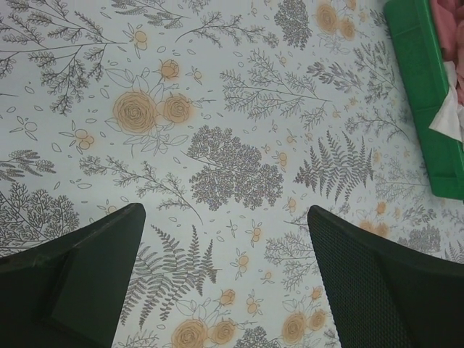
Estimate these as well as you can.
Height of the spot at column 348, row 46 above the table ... 0 millimeters.
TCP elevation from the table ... 144 millimeters.
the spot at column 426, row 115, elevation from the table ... 26 millimeters.
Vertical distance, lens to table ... 276 millimeters.
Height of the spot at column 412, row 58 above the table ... 25 millimeters.
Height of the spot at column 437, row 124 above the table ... 53 millimeters.
